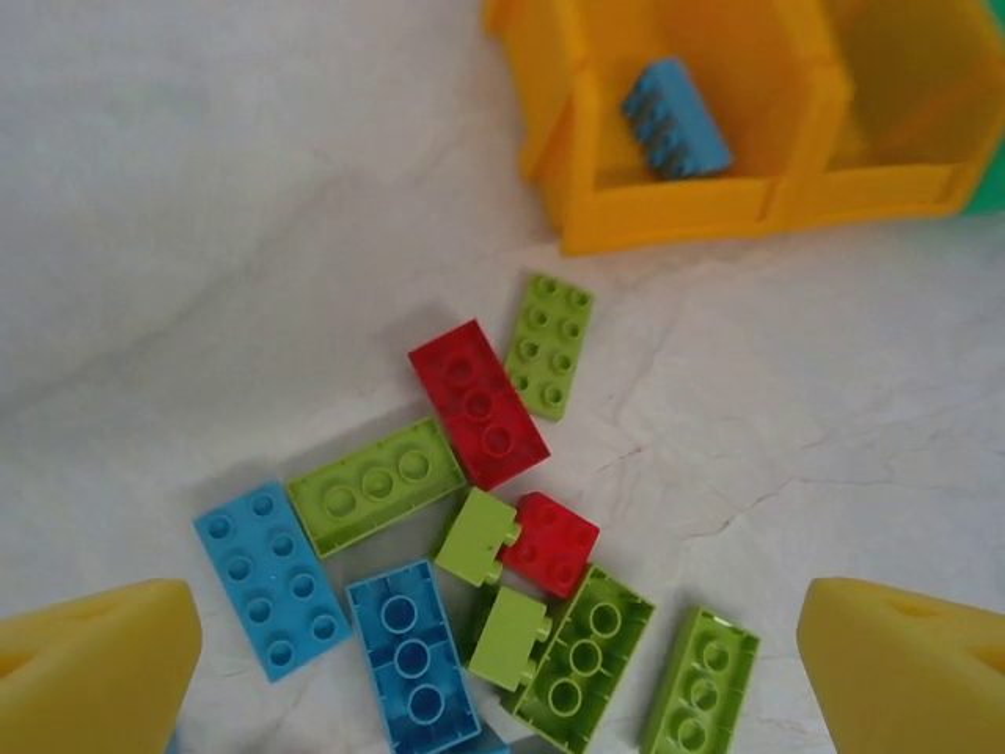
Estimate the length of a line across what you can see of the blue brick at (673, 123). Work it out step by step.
Real size ~ 3.7 cm
Opposite edges: (637, 142), (707, 107)
Size in the image = sqrt((707 - 637)**2 + (142 - 107)**2) = 78 px
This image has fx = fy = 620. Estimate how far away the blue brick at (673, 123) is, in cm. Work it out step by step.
Depth = focal length * real size / size in the image = 620 * 3.7 / 78 = 29.4 cm
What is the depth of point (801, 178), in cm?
28.9
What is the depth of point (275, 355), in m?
0.257
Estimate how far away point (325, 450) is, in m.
0.252
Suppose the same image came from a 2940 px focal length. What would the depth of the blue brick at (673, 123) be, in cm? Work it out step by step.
Depth = focal length * real size / size in the image = 2940 * 3.7 / 78 = 139.5 cm
